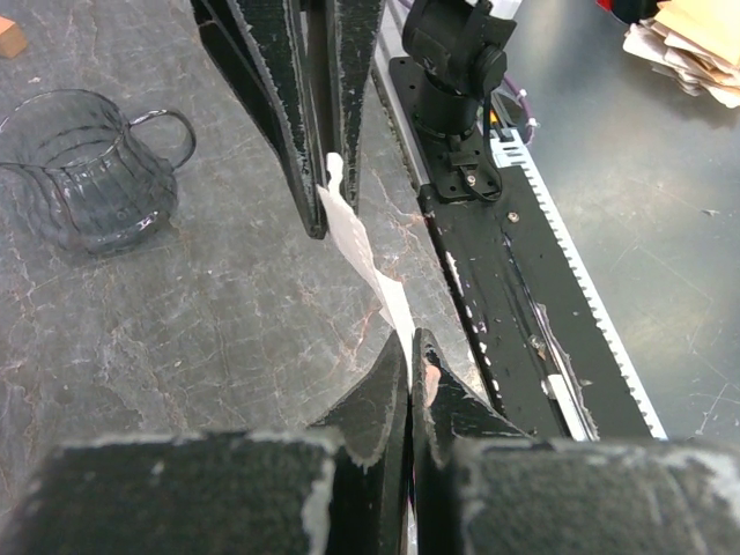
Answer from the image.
Point (8, 416) appears at a camera distance of 36.4 cm.
The actual distance between point (557, 80) and point (8, 416) is close to 61.5 cm.
The difference in camera distance, point (643, 232) minus point (342, 216), is 33.8 cm.
The direct distance between point (342, 216) and point (338, 95) works out to 3.2 cm.
Checking point (338, 95) against point (242, 131), the one with less depth is point (338, 95).
The distance from point (549, 319) to point (643, 232) is 15.4 cm.
In this image, the depth of point (557, 80) is roughly 58.0 cm.
Measured from the camera, point (549, 319) is 42.6 cm away.
